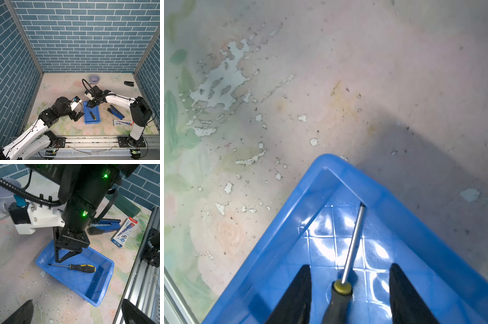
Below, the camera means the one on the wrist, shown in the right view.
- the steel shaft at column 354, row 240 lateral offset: right by 0.007 meters
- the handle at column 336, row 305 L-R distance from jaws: left by 0.007 meters
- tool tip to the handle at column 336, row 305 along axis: 0.021 meters
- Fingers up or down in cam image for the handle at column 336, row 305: down
